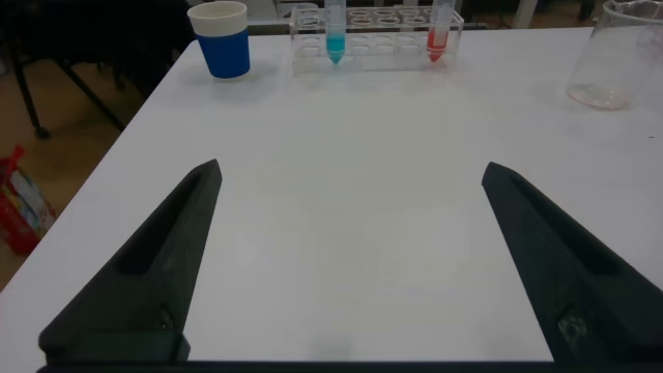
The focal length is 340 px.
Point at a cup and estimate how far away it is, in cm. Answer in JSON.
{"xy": [220, 22], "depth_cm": 41.9}
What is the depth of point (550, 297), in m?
0.097
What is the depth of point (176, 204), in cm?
10.9
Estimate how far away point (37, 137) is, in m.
1.670
